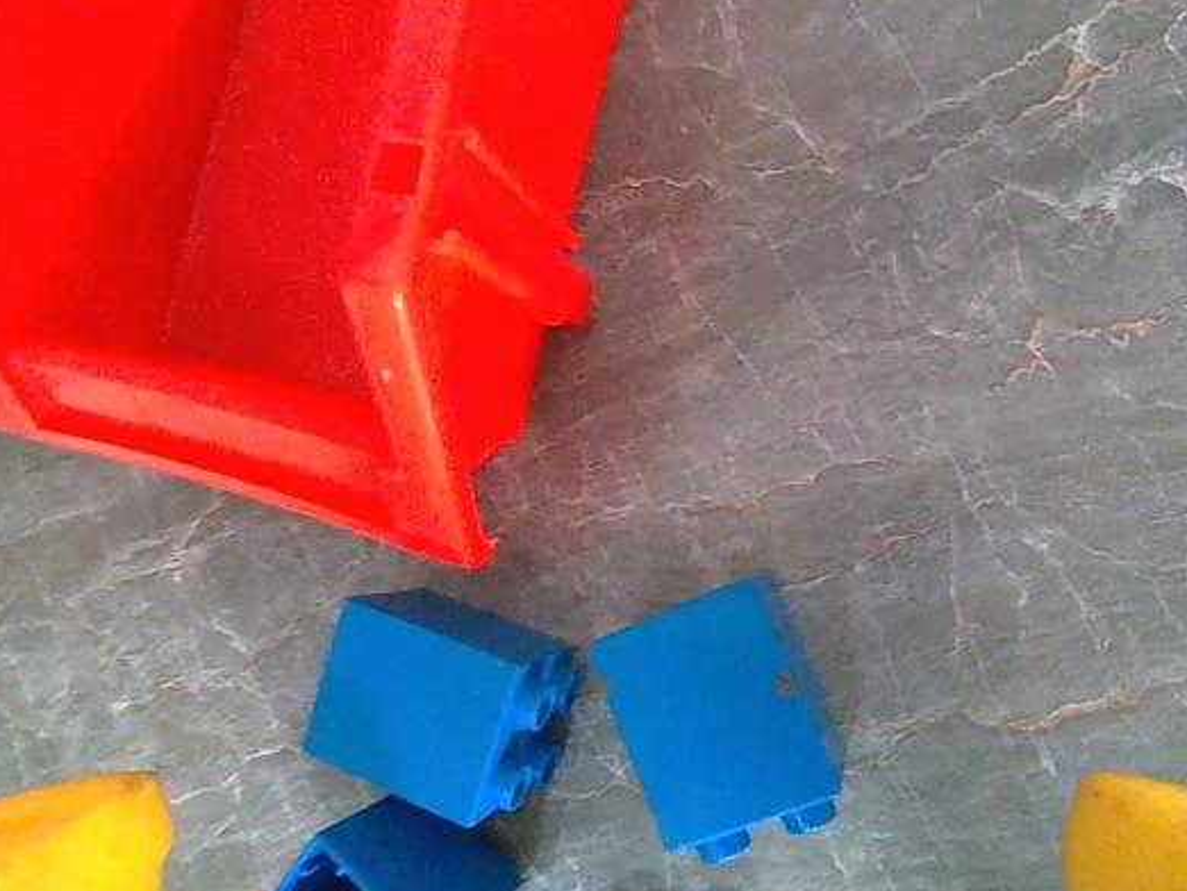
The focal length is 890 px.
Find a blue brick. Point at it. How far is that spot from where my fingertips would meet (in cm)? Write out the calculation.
Where the fingertips would meet: at (619, 817), depth ≈ 9.3 cm
Blue brick: at (442, 694), depth ≈ 16.4 cm
Forward = object depth - fingertip depth = 16.4 - 9.3 = 7.1 cm
Right of the fingertips ≈ -3.2 cm
Down from the fingertips ≈ 0.4 cm
Total distance = sqrt(forward^2 + right^2 + down^2) = sqrt(7.1^2 + (-3.2)^2 + 0.4^2) = 7.8 cm
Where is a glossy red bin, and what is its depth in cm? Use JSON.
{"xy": [226, 205], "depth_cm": 21.8}
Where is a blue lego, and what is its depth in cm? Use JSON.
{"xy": [392, 889], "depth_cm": 15.7}
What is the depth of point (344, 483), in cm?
16.6
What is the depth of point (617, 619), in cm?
18.8
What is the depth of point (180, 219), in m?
0.217
